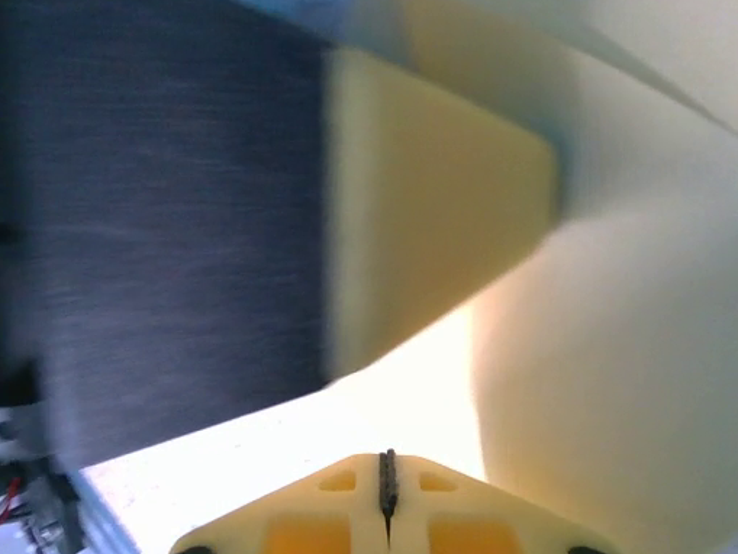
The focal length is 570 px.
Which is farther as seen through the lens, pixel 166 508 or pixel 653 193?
pixel 166 508

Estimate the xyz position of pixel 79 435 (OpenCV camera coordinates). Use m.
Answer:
(-0.032, 0.017, 0.063)

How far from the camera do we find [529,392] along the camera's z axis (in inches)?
3.75

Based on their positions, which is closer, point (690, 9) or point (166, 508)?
point (690, 9)

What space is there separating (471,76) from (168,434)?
0.067 metres

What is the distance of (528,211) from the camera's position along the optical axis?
0.250ft

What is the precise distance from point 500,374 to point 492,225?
37mm

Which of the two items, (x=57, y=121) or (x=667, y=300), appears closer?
(x=57, y=121)

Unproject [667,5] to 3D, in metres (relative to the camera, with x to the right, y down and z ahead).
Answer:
(0.036, -0.033, 0.067)

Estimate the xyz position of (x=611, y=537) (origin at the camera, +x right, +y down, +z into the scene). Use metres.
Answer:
(0.040, 0.043, 0.091)

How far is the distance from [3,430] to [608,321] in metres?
0.083

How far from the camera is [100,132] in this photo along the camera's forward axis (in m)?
0.052

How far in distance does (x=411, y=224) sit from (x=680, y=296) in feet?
0.133

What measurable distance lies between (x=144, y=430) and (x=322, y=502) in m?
0.025

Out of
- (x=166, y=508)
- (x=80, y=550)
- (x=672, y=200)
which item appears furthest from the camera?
(x=80, y=550)

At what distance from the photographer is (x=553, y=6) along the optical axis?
0.077m

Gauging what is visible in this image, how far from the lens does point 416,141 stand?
0.190 feet

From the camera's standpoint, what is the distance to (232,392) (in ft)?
0.201

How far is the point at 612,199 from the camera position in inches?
3.06

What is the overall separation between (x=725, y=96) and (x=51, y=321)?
79 millimetres

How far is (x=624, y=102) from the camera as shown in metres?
0.073

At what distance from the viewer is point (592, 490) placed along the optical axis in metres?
0.092

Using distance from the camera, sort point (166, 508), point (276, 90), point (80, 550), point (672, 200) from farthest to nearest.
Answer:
point (80, 550)
point (166, 508)
point (672, 200)
point (276, 90)
